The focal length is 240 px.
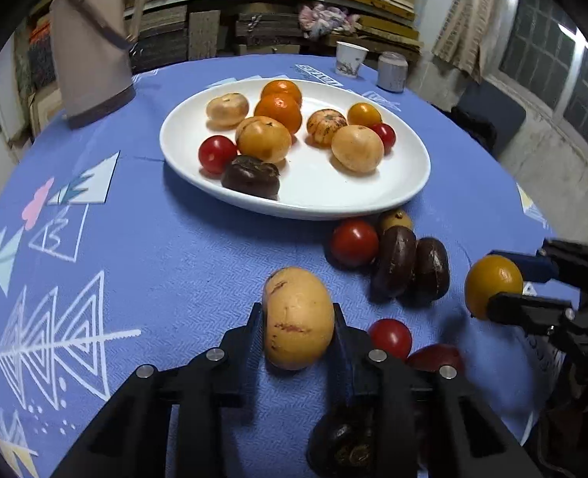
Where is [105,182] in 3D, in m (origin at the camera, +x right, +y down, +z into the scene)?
(-0.188, -0.059, 0.179)

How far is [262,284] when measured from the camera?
0.138 meters

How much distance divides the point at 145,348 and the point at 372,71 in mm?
755

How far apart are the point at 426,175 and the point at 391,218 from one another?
0.197 ft

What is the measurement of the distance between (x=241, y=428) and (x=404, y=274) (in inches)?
4.59

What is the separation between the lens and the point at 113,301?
0.117m

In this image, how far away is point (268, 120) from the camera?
0.171 m

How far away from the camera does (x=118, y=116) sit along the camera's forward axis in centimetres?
27.2

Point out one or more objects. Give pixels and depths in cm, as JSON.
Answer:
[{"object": "pale yellow fruit", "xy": [298, 318], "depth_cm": 9.0}, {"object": "worktop", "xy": [149, 257], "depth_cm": 13.9}, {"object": "red tomato", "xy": [353, 242], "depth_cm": 13.6}, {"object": "white plate", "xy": [374, 195], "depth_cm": 18.6}]

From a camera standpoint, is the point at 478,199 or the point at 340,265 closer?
the point at 340,265

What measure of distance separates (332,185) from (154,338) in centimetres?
16.7

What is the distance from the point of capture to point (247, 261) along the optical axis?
0.146 m

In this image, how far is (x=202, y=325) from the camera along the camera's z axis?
4.66 inches

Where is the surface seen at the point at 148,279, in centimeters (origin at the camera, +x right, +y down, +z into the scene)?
(-9.3, 2.5, 13.0)

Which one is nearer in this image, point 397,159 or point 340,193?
point 340,193

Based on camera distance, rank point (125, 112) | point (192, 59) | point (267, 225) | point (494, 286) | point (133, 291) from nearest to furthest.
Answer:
point (494, 286)
point (133, 291)
point (267, 225)
point (125, 112)
point (192, 59)

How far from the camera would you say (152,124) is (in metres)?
0.248

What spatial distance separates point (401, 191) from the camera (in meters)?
0.169
